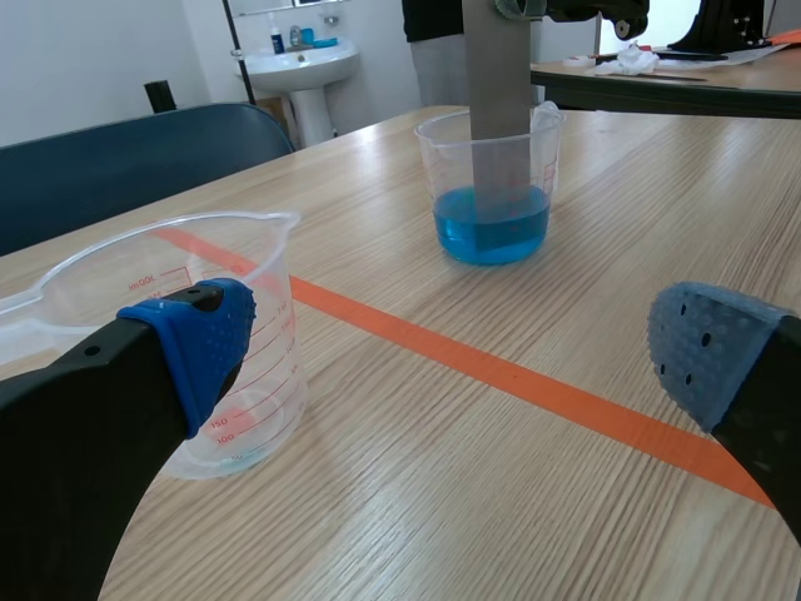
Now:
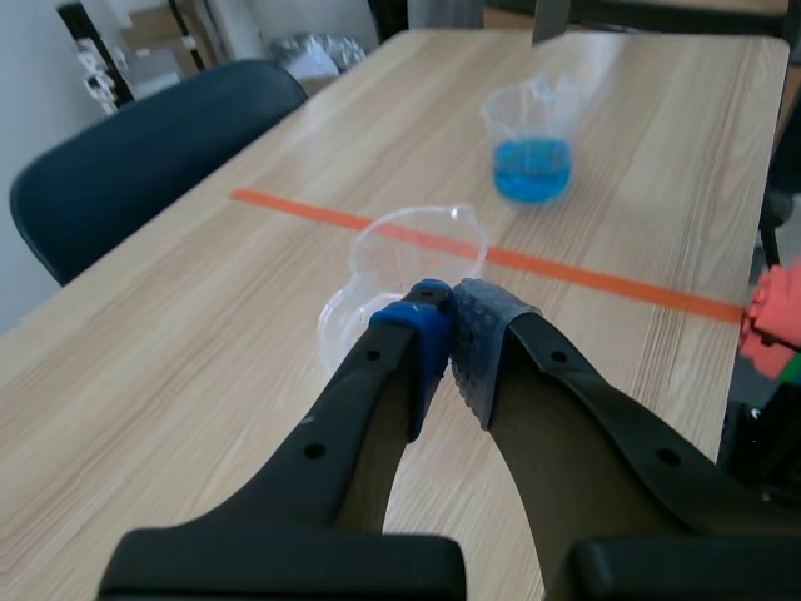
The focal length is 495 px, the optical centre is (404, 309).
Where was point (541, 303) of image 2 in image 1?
[426, 410]
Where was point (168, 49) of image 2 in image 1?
hidden
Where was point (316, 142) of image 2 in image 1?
[269, 186]
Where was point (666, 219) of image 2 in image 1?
hidden
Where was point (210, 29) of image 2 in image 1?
[292, 124]
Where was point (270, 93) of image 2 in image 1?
[249, 138]
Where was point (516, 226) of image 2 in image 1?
[447, 292]
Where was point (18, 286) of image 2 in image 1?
hidden
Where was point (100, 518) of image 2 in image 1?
out of view
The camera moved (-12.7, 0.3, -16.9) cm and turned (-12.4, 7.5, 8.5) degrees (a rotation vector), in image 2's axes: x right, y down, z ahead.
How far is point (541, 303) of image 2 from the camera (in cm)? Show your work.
Match in image 1: (426, 410)
Lens distortion: small
Corrected for the turn = (426, 410) rotated by (12.4, -7.5, -8.5) degrees = (368, 302)
Parallax in x = 368 - 541 = -173 px
Pixels from centre = 368 - 404 = -36 px
Depth = (focal length * move right - pixels from centre * move ahead) / parallax = (495 * (-12.7) - (-36) * (-16.9)) / (-173) = (-6286.5 - 608.4) / (-173) = -6894.9 / (-173) = 39.9 cm
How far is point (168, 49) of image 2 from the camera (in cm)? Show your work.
Match in image 1: hidden, so can't triangulate
Estimated depth ≈ 222.6 cm
